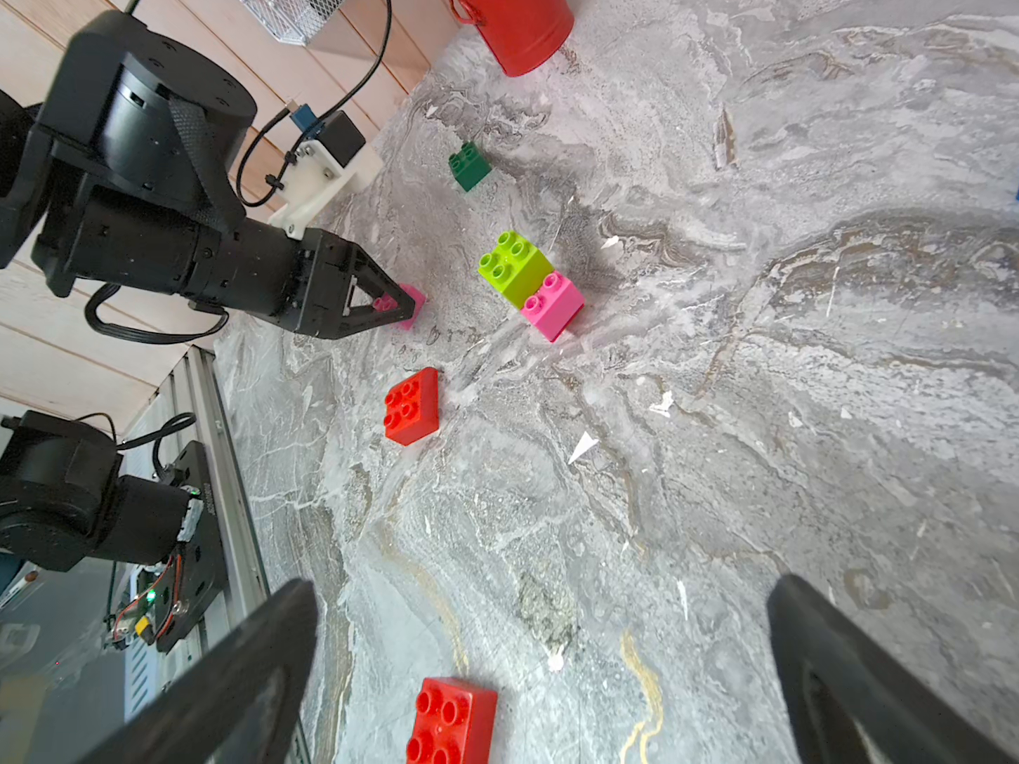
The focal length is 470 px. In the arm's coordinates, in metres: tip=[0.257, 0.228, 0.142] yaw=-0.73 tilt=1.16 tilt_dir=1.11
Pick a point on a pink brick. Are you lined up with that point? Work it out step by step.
Pink brick: at (556, 303)
Spot straight below the gripper: (723, 650)
Error right in the picture ≈ -0.052 m
Error up in the picture ≈ 0.160 m
Picture right, in the arm's axes = (cos(yaw), sin(yaw)) = (cos(-0.73), sin(-0.73)) = (0.745, -0.667)
Picture up, in the arm's axes = (-sin(yaw), cos(yaw)) = (0.667, 0.745)
Move = error right × picture right + error up × picture up = -0.052 × (0.745, -0.667) + 0.160 × (0.667, 0.745) = (0.068, 0.154) m
Goal = tip + move = (0.257, 0.228) + (0.068, 0.154) = (0.325, 0.382) m
Length of the move = √(0.068² + 0.154²) = 0.168 m
Lined up (within 0.02 m)? 0.168 ≥ 0.02, so no
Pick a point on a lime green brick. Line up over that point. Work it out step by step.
Lime green brick: at (514, 267)
Spot straight below the gripper: (723, 650)
Error right in the picture ≈ -0.067 m
Error up in the picture ≈ 0.175 m
Picture right, in the arm's axes = (cos(yaw), sin(yaw)) = (cos(-0.73), sin(-0.73)) = (0.745, -0.667)
Picture up, in the arm's axes = (-sin(yaw), cos(yaw)) = (0.667, 0.745)
Move = error right × picture right + error up × picture up = -0.067 × (0.745, -0.667) + 0.175 × (0.667, 0.745) = (0.067, 0.175) m
Goal = tip + move = (0.257, 0.228) + (0.067, 0.175) = (0.324, 0.403) m
Length of the move = √(0.067² + 0.175²) = 0.187 m
Already lined up (within 0.02 m)? 0.187 ≥ 0.02, so no
